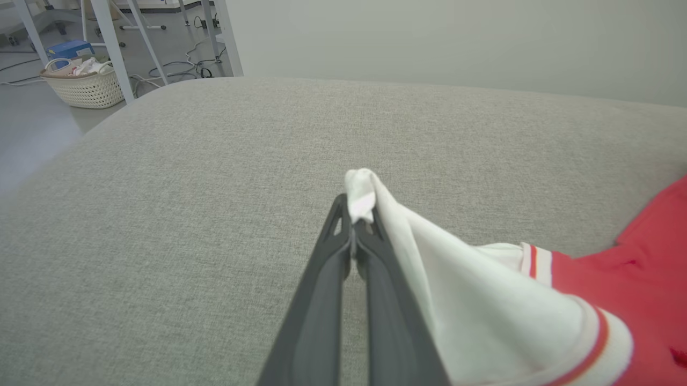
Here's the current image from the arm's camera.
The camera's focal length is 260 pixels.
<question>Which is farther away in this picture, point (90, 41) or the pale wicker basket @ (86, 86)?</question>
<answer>Point (90, 41) is farther.</answer>
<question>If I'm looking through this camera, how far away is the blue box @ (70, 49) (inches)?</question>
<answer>It's about 47.1in away.</answer>
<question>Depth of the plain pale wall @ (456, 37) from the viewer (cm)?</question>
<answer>53.7cm or so.</answer>
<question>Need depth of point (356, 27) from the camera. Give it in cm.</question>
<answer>Estimated at 56.3cm.</answer>
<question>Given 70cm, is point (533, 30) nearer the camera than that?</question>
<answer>yes</answer>
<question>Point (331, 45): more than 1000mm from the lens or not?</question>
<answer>no</answer>
